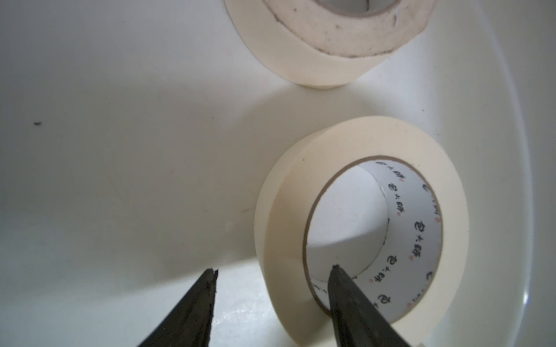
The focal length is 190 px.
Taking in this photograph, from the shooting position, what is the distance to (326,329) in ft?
0.300

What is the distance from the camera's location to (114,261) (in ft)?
0.337

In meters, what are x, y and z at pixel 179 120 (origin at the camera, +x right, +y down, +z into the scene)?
(-0.053, -0.026, 0.107)

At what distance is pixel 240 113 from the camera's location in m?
0.114

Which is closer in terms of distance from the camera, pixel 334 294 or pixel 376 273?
pixel 334 294

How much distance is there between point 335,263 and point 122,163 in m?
0.139

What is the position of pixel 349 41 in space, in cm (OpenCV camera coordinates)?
(3.4, -5.6, 9.0)

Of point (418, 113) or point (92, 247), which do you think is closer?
point (92, 247)

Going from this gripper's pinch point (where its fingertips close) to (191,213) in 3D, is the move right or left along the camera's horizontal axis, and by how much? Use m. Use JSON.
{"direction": "left", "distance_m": 0.048}

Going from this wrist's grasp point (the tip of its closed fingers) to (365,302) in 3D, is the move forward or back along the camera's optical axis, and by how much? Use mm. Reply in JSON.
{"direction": "back", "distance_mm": 23}

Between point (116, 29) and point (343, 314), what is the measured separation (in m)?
0.164

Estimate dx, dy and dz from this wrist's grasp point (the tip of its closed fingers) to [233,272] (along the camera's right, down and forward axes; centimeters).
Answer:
(-2.5, 0.7, 2.1)

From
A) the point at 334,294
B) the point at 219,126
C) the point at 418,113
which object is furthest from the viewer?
the point at 418,113

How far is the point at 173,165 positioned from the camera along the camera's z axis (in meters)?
0.107

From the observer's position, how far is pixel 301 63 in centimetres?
9.9

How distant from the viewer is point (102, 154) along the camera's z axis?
100 millimetres

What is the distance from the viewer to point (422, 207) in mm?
112

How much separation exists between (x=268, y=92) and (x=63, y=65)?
4.01 inches

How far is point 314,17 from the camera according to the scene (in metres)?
0.085

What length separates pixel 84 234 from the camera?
0.099m

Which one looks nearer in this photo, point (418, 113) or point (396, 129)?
point (396, 129)

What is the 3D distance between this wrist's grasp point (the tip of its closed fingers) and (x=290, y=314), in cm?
1.4

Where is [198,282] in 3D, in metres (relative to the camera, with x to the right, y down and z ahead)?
(-0.033, 0.045, 0.083)

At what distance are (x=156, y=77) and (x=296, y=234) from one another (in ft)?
0.343

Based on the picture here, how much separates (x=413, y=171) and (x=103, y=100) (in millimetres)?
163

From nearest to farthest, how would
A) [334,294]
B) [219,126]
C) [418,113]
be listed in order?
1. [334,294]
2. [219,126]
3. [418,113]

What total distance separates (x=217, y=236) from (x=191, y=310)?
46 mm
